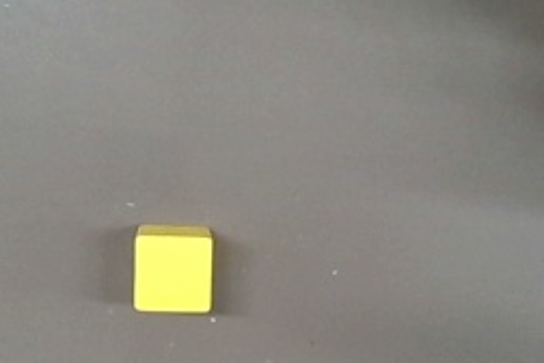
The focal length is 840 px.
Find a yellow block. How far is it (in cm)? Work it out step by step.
Pixel: (171, 251)
Opposite edges: (134, 269), (212, 269)
Size in the image = 212 - 134 = 78 px
Physical size ≈ 5.0 cm
Distance = focal length · physical size / size in the image = 840 · 5.0 / 78 = 53.8 cm
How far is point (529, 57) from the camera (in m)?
0.574
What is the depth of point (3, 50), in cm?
57.3
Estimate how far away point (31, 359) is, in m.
0.596
